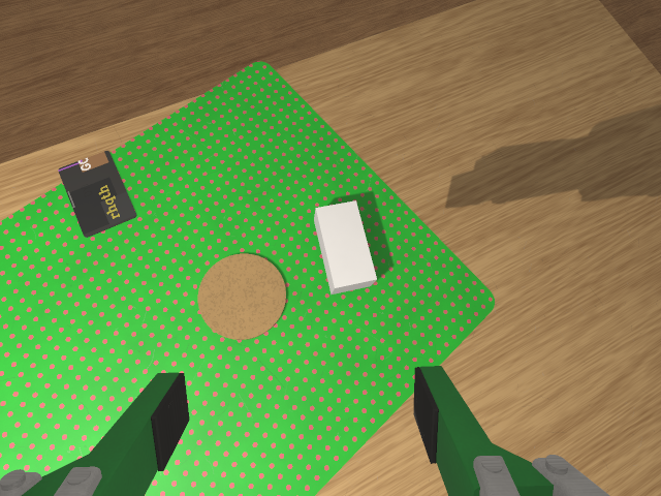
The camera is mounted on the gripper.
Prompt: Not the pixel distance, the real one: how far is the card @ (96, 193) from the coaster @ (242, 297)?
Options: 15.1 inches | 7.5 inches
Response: 7.5 inches

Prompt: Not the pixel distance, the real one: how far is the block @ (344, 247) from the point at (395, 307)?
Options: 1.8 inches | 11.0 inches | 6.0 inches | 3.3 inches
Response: 3.3 inches

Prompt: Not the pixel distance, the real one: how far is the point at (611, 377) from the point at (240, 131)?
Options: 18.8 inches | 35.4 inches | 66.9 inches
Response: 18.8 inches

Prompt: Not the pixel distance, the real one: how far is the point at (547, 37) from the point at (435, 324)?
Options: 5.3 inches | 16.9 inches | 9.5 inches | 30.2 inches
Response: 16.9 inches

